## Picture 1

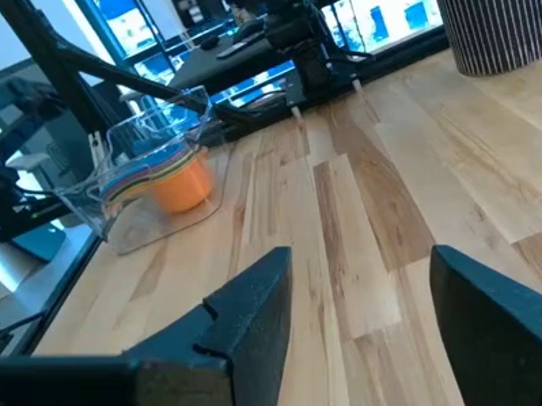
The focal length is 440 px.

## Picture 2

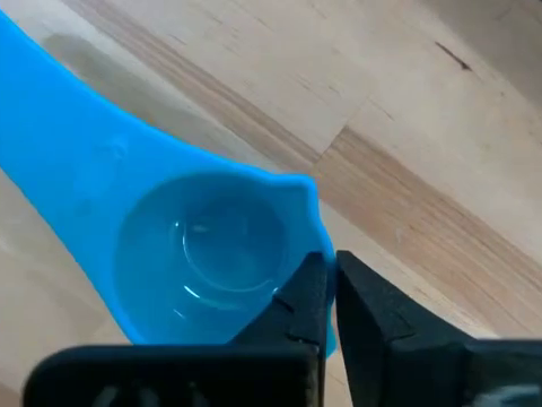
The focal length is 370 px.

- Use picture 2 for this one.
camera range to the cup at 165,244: 11.7 cm
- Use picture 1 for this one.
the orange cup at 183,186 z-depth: 53.2 cm
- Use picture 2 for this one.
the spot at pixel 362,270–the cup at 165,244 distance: 6.1 cm
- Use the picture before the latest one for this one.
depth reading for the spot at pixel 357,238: 38.1 cm
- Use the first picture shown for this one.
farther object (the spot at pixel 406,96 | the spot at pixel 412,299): the spot at pixel 406,96
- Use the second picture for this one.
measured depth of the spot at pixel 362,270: 9.1 cm
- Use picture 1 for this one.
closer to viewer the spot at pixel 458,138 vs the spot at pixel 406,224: the spot at pixel 406,224
